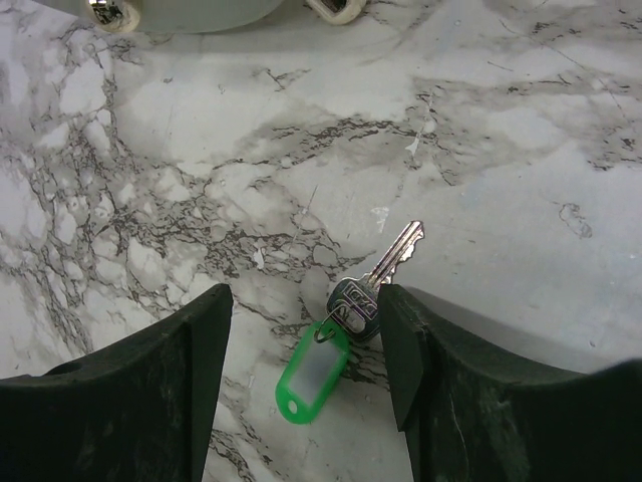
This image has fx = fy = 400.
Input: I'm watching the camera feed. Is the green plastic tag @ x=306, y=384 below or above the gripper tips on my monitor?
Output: below
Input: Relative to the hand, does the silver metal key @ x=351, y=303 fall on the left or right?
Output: right
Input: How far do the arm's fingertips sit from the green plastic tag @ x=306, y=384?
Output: about 1.7 inches
